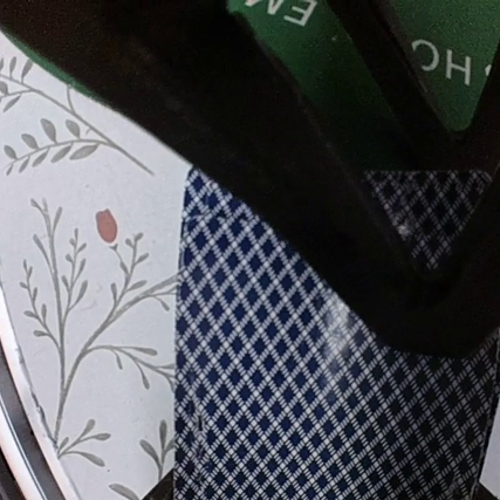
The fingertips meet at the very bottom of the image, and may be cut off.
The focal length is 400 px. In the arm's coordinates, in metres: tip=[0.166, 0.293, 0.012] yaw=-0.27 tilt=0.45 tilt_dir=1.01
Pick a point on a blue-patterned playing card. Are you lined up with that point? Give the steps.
Blue-patterned playing card: at (333, 445)
Going straight down, the gripper lands at: (315, 483)
Gap right in the image ≈ -0.001 m
Gap up in the image ≈ 0.022 m
Image right, in the arm's axes = (cos(yaw), sin(yaw)) = (cos(-0.27), sin(-0.27)) = (0.964, -0.267)
Image up, in the arm's axes = (-sin(yaw), cos(yaw)) = (0.267, 0.964)
Move = gap right · image right + gap up · image up = -0.001 · (0.964, -0.267) + 0.022 · (0.267, 0.964) = (0.005, 0.021) m
Target = tip + move = (0.166, 0.293) + (0.005, 0.021) = (0.171, 0.314) m
Length of the move = √(0.005² + 0.021²) = 0.022 m
Lined up (within 0.02 m)? 0.022 ≥ 0.02, so no
